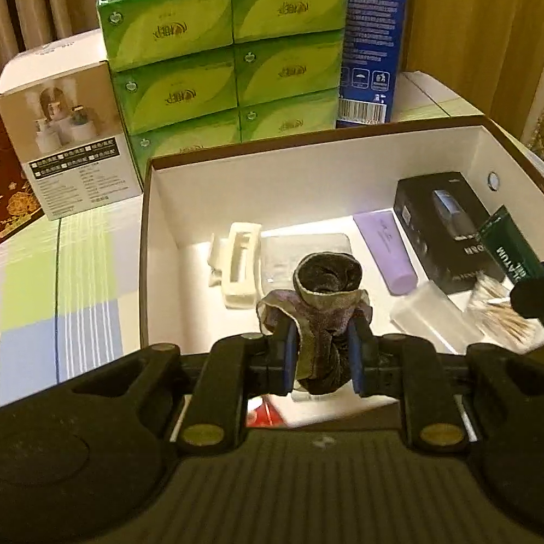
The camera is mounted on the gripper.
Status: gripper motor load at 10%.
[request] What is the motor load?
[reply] The gripper motor load is 10%.
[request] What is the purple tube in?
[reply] The purple tube is in the open white box.
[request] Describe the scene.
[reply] A black gripper holds a dark, crumpled piece of fabric over an open white box with a brown rim. Inside the box are various small items, including a cream-colored clip, a purple tube and a black carton. Green packs are stacked behind it on a checked tablecloth.
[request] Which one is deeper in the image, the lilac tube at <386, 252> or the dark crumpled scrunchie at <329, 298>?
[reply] The lilac tube
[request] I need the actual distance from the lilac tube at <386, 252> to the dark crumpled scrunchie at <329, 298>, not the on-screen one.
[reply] 283 mm
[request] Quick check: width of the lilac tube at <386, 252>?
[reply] 34 mm
